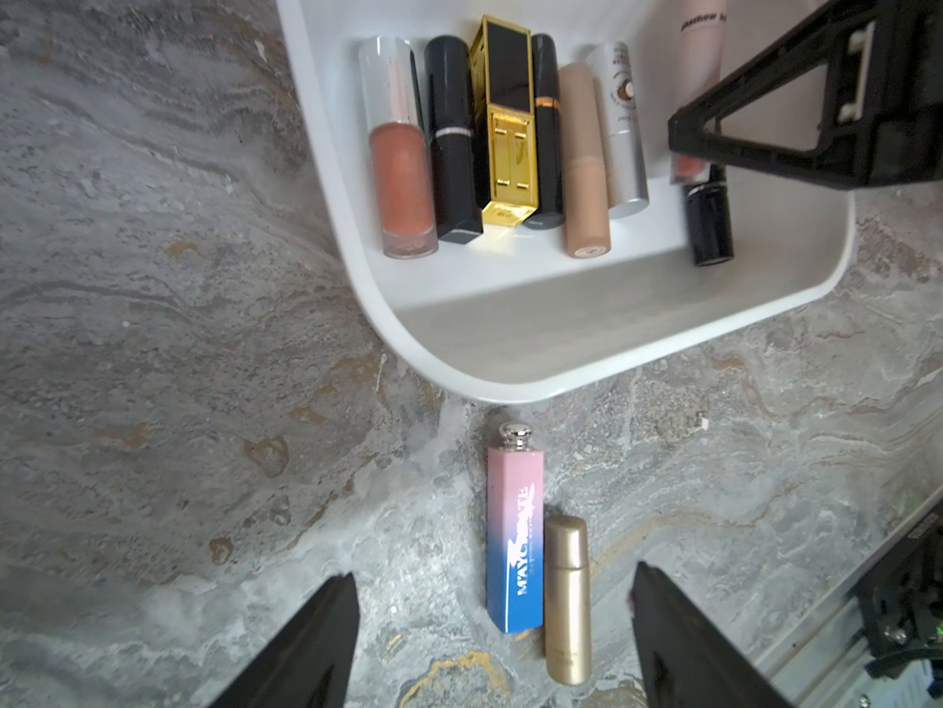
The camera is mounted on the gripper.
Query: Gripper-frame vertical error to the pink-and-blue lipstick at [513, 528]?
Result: Down: 43 millimetres
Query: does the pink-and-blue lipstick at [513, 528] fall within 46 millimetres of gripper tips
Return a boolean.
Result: False
